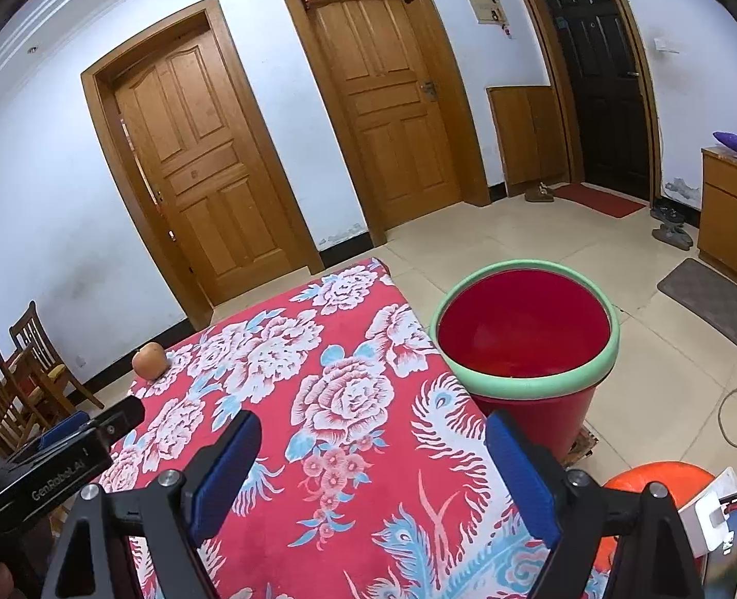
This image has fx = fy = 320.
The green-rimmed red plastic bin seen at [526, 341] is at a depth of 47 centimetres.
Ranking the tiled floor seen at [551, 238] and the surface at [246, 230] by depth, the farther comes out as the surface at [246, 230].
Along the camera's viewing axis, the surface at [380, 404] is 29 centimetres out.
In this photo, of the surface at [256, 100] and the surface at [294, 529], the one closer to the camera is the surface at [294, 529].
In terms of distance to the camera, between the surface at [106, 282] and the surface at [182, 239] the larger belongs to the surface at [182, 239].
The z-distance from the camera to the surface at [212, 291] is 214 centimetres.
